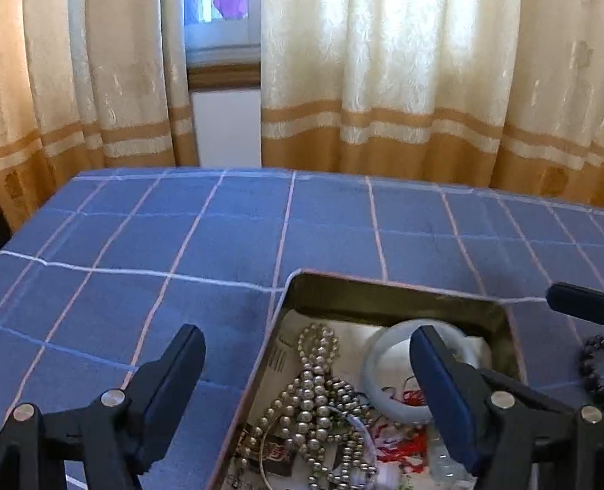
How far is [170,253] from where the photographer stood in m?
0.292

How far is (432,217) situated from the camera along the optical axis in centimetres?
35.0

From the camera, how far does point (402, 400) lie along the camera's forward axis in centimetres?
18.7

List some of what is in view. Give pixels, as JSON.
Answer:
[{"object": "pearl necklace", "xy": [322, 404]}, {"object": "pale jade bangle", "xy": [385, 362]}, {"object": "red-rimmed metal tin", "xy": [289, 307]}]

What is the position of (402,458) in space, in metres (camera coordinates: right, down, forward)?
(0.056, 0.121, 0.157)

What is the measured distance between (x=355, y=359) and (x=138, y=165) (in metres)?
0.647

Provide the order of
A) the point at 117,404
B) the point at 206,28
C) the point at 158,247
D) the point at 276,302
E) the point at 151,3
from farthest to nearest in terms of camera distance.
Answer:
the point at 206,28, the point at 151,3, the point at 158,247, the point at 276,302, the point at 117,404

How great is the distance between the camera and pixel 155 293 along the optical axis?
0.253m

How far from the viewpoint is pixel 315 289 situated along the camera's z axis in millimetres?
224

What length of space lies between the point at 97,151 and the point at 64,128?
157mm

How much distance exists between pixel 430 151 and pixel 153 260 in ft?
2.246

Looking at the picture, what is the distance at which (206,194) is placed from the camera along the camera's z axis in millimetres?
373

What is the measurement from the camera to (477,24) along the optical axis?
1.802 feet

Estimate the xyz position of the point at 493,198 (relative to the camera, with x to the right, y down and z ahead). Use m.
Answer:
(0.248, -0.061, 0.387)

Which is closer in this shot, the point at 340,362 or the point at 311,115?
the point at 340,362

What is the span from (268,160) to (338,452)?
64.6 cm

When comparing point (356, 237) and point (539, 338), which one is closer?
point (539, 338)

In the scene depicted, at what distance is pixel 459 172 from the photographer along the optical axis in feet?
2.517
